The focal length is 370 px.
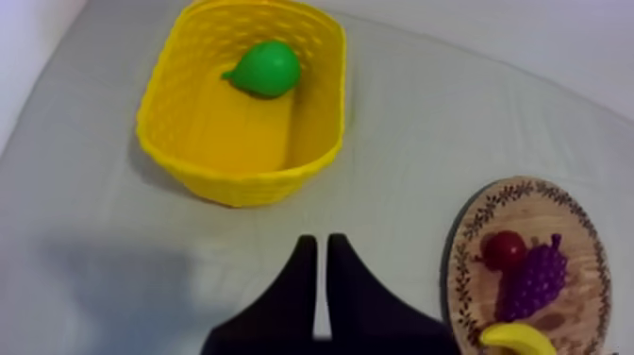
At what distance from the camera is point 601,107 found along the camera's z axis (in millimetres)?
598

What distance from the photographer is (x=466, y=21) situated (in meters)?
0.536

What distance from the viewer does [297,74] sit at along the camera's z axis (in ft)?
1.418

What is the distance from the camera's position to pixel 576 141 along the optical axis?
539mm

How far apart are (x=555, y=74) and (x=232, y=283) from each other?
0.676m

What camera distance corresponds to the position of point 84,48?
0.521 meters

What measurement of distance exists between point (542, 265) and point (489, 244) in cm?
7.6

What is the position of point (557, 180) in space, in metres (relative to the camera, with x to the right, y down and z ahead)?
(0.386, 0.001, 0.494)

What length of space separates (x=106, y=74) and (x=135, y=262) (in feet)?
1.043

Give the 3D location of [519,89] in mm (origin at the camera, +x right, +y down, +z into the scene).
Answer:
(371, -166, 579)

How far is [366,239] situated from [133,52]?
468mm

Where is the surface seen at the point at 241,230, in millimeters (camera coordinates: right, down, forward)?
(-88, 59, 417)

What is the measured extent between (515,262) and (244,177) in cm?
34.2

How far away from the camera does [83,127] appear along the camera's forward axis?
0.455m

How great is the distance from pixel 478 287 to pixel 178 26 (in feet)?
1.507

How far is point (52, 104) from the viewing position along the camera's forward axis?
1.533ft

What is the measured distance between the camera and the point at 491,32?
1.784ft

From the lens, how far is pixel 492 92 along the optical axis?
1.855 ft

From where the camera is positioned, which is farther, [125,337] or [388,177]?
[388,177]

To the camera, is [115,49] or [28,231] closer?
[28,231]

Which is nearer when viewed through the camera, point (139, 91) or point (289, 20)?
point (289, 20)
